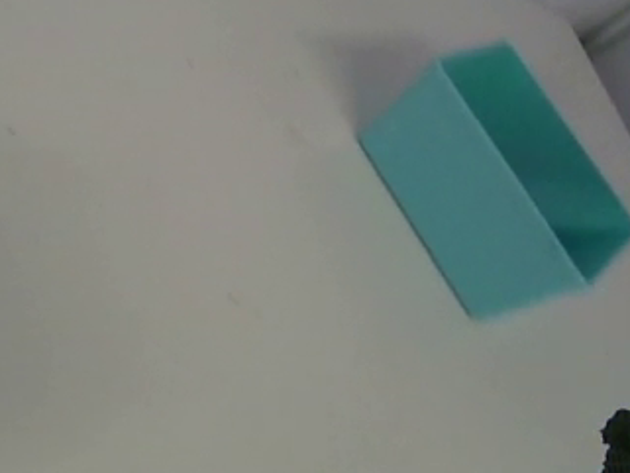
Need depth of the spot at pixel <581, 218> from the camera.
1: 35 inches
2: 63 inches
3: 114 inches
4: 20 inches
4
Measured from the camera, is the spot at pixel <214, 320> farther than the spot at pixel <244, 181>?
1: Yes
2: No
2
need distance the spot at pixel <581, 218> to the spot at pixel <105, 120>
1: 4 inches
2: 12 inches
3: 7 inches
2
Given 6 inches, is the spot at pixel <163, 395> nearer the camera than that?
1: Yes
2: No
2
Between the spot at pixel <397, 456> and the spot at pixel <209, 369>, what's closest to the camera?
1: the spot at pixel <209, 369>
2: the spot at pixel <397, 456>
1
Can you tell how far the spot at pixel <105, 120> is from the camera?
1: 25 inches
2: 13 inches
2
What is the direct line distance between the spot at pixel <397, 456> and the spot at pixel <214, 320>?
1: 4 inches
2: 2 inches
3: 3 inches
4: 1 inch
1
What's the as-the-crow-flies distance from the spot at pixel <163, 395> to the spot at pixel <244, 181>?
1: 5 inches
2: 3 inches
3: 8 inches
1
